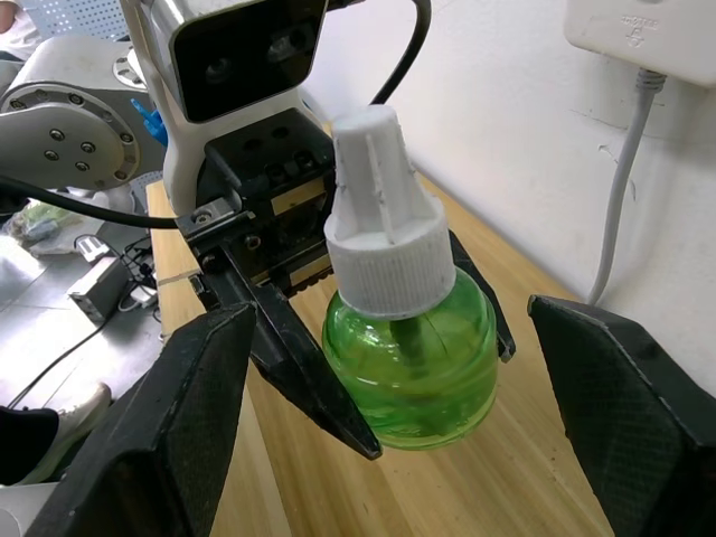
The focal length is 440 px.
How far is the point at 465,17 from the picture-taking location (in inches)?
12.92

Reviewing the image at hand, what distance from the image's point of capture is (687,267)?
0.773 feet

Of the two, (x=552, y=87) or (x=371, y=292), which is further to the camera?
(x=552, y=87)

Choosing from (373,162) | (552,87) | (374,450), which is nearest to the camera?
(373,162)

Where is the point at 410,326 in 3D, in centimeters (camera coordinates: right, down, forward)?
(1.2, 1.3, 9.9)

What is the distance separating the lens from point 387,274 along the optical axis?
0.090 m

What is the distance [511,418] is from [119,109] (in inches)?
10.24

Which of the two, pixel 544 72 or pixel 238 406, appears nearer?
pixel 238 406

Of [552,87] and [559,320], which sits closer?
[559,320]

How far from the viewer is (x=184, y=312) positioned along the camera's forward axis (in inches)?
15.08

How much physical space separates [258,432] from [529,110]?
28.4 cm

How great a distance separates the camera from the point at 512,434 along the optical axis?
250mm

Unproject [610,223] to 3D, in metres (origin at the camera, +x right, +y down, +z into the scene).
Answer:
(0.152, -0.027, 0.260)

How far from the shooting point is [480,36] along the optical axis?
0.321 meters

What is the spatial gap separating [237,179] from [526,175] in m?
0.268

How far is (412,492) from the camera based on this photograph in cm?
23.8

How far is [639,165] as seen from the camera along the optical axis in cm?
23.6

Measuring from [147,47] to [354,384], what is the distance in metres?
0.102

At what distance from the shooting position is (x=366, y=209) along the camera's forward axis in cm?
8.7

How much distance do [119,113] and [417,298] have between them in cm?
16.6

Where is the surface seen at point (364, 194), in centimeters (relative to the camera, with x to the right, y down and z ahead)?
(0.1, -1.4, 8.6)

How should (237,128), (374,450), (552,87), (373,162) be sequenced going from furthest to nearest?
(552,87)
(237,128)
(374,450)
(373,162)

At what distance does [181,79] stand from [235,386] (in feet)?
0.259
